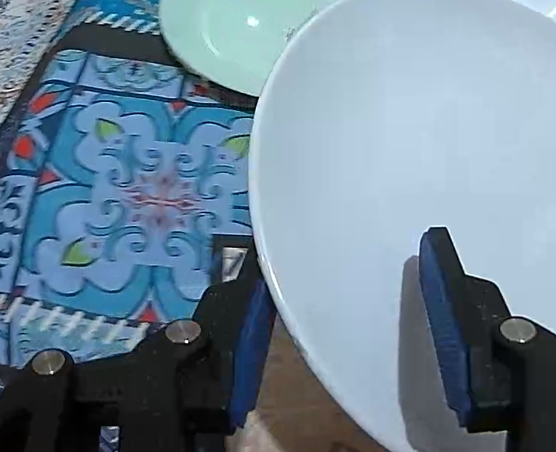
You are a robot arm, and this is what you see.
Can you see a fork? no
Point to a green plate, then give the depth in cm. x=241, y=8, 30 cm
Which is further off, the surface at x=177, y=195 or the surface at x=94, y=34? surface at x=94, y=34
Which is the closer of the two, the surface at x=436, y=270 or the surface at x=504, y=28? surface at x=436, y=270
distance from camera to the patchwork blue tablecloth at pixel x=128, y=167? Report lengths in cm. 23
